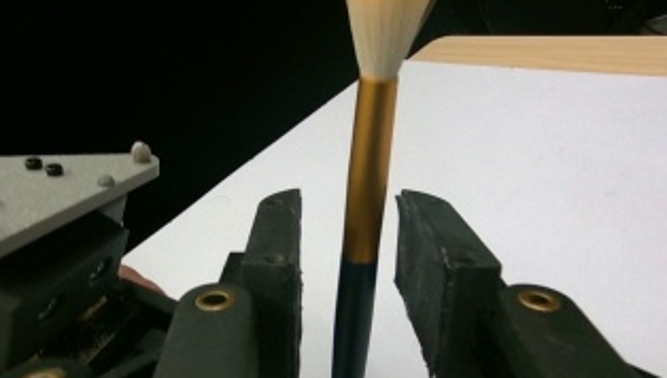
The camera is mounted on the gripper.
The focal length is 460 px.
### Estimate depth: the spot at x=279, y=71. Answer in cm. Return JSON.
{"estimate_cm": 125.6}

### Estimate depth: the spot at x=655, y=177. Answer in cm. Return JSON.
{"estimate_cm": 31.5}

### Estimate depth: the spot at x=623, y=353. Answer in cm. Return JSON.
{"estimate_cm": 23.6}

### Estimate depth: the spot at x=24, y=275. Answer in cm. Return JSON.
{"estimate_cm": 10.5}

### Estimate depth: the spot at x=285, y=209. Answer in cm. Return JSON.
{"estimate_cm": 9.5}

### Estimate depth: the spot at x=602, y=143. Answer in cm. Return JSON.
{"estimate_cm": 35.9}

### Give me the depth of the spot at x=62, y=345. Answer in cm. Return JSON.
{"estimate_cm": 12.9}

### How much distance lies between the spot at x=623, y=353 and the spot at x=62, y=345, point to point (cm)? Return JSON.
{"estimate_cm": 25.2}

